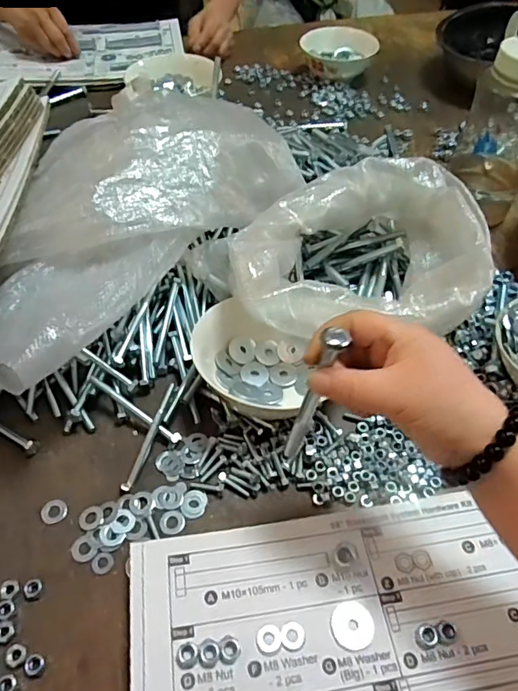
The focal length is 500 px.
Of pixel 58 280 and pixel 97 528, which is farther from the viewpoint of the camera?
pixel 58 280

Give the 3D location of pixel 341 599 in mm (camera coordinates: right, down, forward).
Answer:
(58, 178, 348)

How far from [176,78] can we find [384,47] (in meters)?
0.448

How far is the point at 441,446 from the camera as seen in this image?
27.0cm

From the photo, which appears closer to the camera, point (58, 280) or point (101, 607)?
point (101, 607)

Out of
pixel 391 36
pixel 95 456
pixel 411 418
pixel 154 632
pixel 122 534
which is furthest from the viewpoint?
pixel 391 36

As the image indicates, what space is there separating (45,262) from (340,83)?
0.659 meters

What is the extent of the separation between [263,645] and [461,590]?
0.145m

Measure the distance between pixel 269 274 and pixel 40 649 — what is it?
32.6 cm

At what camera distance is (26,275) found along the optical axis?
446mm

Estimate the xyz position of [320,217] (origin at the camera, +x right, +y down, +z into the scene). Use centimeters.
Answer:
(5.8, -12.1, 46.8)

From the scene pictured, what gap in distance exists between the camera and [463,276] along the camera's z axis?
1.441 feet

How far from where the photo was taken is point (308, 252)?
21.30 inches

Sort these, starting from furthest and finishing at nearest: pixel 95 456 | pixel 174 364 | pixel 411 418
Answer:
pixel 174 364 → pixel 95 456 → pixel 411 418

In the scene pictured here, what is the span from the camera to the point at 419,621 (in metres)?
0.340

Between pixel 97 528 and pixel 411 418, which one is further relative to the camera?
pixel 97 528

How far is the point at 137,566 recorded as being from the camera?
0.356 metres

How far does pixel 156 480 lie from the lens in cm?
42.1

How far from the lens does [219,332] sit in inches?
18.23

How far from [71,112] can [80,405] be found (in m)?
0.616

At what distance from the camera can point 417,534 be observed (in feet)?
1.241

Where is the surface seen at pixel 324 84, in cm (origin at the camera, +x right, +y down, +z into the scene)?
(11.7, -46.3, 88.1)

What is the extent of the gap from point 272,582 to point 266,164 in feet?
1.362
